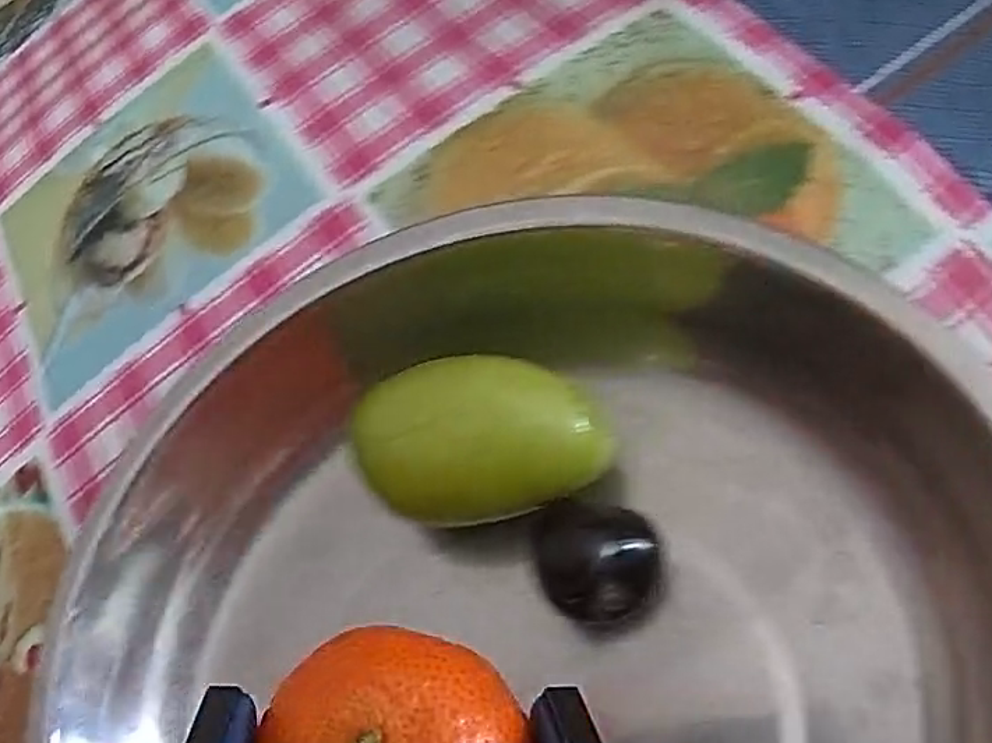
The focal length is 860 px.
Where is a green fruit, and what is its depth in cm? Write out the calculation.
Position in the image: (476, 437)
Opposite edges: (361, 471), (592, 402)
Apparent size = sqrt((592 - 361)^2 + (471 - 402)^2) = 241 px
True size: about 5.0 cm
Distance from the camera = focal length * true size / apparent size = 860 * 5.0 / 241 = 17.8 cm
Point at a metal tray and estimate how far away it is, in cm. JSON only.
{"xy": [872, 682], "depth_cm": 14.9}
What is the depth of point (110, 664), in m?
0.200
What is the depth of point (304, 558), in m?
0.209
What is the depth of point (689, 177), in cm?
20.0
